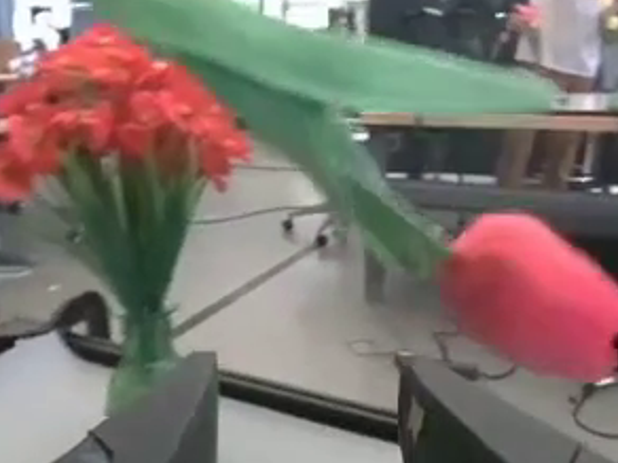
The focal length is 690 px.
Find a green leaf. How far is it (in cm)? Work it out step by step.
Position in the image: (375, 75)
Opposite edges: (303, 99), (320, 33)
Span in the image = √((320 − 303)² + (99 − 33)²) = 68 px
Actual span ≈ 1.4 cm
Distance from the camera = focal length × actual span ÷ span in the image = 690 × 1.4 ÷ 68 = 14.2 cm
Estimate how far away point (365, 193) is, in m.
0.153
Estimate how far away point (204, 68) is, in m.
0.141
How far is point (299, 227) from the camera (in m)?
3.996
